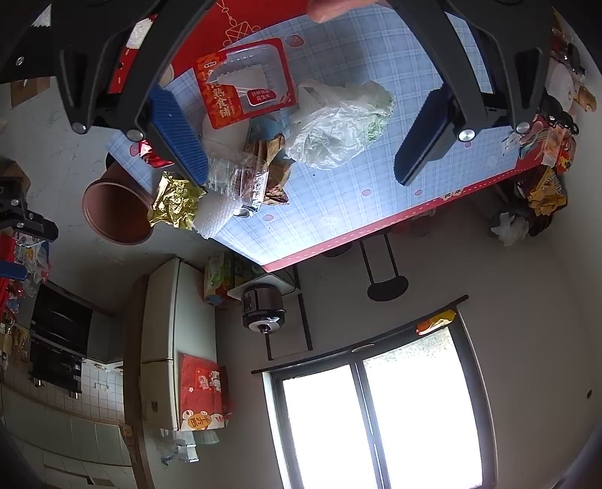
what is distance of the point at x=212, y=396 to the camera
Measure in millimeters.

1380 mm

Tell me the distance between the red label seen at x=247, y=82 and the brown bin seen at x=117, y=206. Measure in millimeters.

649 mm

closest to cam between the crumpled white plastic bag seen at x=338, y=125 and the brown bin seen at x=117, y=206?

the crumpled white plastic bag

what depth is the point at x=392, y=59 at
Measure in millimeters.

313 mm

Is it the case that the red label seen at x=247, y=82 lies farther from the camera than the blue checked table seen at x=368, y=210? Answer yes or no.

no

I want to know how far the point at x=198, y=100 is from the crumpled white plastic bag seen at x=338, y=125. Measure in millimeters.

258 mm

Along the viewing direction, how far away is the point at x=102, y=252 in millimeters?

1514 mm

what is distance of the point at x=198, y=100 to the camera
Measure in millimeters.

332 mm

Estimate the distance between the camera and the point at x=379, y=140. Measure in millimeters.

472 mm

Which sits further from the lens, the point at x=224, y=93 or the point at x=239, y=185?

the point at x=239, y=185

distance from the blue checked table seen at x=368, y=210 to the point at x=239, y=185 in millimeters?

404 mm

